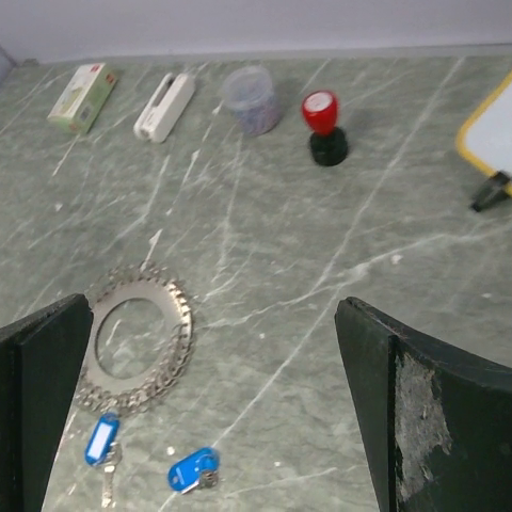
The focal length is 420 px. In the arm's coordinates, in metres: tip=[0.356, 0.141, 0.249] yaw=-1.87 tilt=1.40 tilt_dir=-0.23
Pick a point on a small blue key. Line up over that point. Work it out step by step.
Small blue key: at (106, 431)
Where the gripper would land: (328, 405)
Gap right in the image ≈ -0.211 m
Gap up in the image ≈ -0.015 m
Image right, in the arm's axes = (cos(yaw), sin(yaw)) = (cos(-1.87), sin(-1.87)) = (-0.295, -0.956)
Image up, in the arm's axes = (-sin(yaw), cos(yaw)) = (0.956, -0.295)
Move = gap right · image right + gap up · image up = -0.211 · (-0.295, -0.956) + (-0.015) · (0.956, -0.295) = (0.048, 0.206) m
Target = tip + move = (0.356, 0.141) + (0.048, 0.206) = (0.404, 0.347) m
Distance to move = √(0.048² + 0.206²) = 0.212 m
Lined up before the move (within 0.02 m)? 0.212 ≥ 0.02, so no
